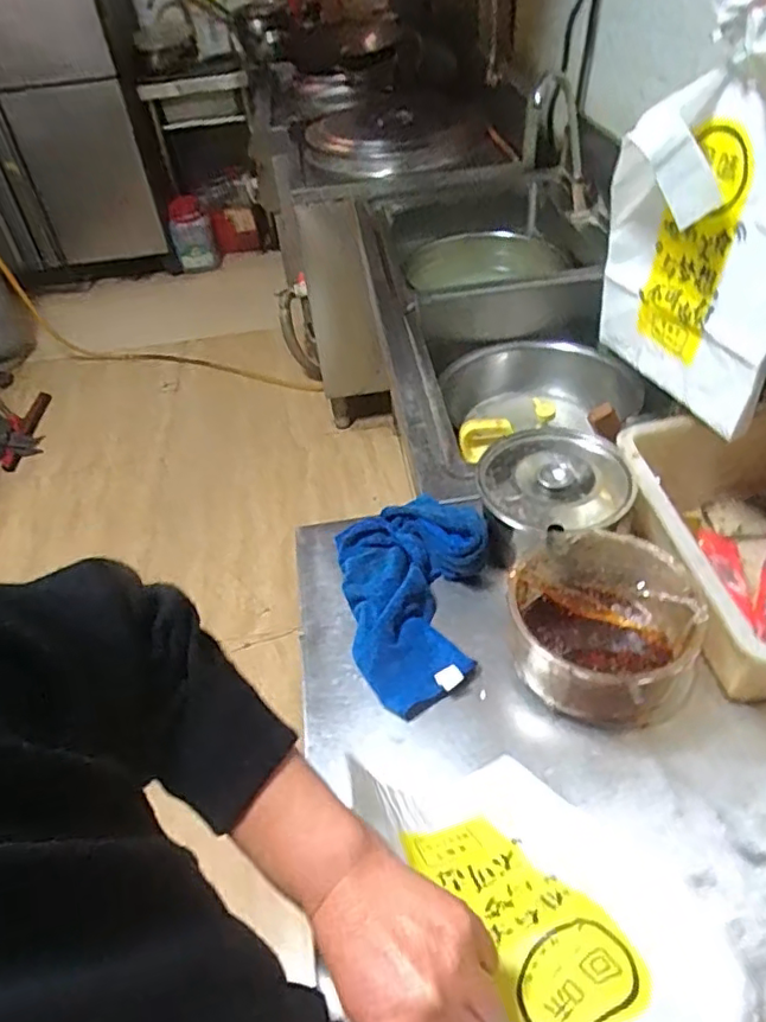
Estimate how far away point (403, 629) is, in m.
0.71
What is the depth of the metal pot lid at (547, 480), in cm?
75.8
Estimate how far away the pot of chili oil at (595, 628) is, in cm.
65.5
